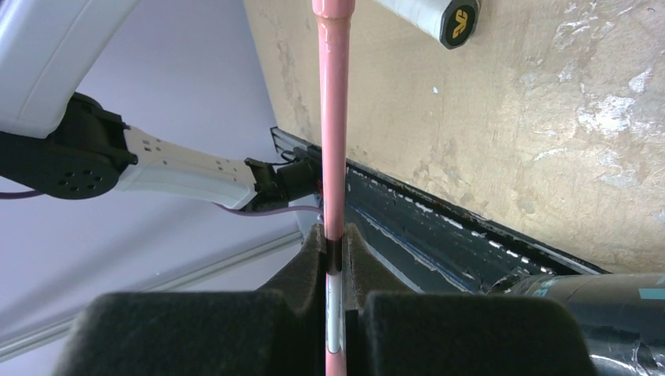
**Question:** Where along the depth axis is the spot at (641, 207), counting from the camera in cm?
**Answer:** 16.1

**Question:** Report the point-to-point distance between the spot at (367, 167) and the spot at (641, 207). In cm, please.
**Answer:** 29.1

**Question:** camera to the spot at (415, 283) distance pls
In cm, please.
**Answer:** 39.4

**Question:** How far does the camera sit from the spot at (230, 18) in cm?
**Answer:** 73.3

